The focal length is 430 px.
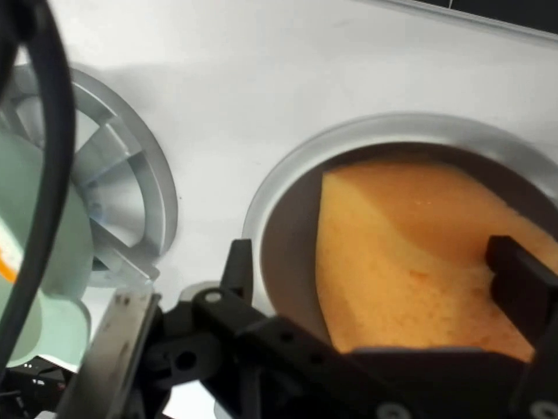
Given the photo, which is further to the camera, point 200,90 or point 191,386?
point 191,386

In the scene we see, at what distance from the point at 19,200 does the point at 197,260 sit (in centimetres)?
9.5

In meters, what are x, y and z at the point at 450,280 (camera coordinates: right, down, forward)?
(0.059, 0.024, 0.145)

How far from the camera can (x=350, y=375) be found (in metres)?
0.08

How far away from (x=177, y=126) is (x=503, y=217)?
148mm

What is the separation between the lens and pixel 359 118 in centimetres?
17.5

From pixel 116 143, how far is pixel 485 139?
0.533ft

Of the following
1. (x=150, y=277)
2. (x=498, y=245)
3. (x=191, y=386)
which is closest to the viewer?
(x=498, y=245)

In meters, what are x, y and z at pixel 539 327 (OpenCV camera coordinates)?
(0.078, 0.035, 0.125)

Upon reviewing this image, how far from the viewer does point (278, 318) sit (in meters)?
0.10

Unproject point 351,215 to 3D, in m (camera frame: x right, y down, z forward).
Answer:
(0.029, 0.002, 0.170)

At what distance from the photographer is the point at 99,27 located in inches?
7.67

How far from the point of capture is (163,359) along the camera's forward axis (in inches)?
4.40

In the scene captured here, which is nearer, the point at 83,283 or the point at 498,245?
the point at 498,245

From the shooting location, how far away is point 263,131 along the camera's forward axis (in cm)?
19.3

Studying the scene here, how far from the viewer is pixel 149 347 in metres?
0.10

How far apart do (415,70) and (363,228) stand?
6.3cm

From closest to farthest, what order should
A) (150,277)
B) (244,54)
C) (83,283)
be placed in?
(244,54) → (83,283) → (150,277)

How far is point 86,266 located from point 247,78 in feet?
0.38

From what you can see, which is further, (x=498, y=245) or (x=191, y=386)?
(x=191, y=386)

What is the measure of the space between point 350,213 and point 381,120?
1.56 inches

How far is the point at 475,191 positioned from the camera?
0.16 metres

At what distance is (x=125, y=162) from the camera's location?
0.21 metres
